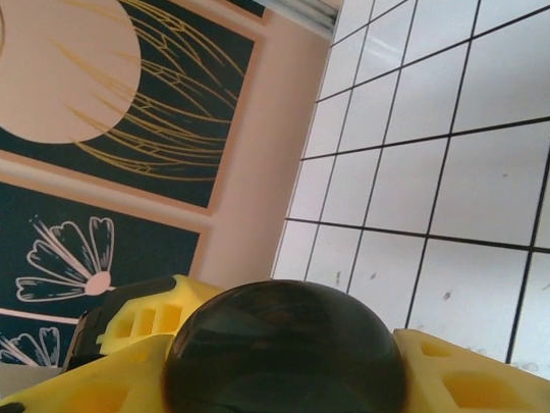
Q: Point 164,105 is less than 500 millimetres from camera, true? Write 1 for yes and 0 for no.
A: 0
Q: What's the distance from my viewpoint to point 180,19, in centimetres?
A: I'd say 66.3 centimetres.
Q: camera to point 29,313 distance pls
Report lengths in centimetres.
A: 58.1 centimetres or so.
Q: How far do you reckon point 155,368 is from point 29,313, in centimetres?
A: Close to 62.1 centimetres.
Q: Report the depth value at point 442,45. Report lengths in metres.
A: It's about 0.432 metres away.
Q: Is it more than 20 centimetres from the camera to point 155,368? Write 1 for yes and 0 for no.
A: 0
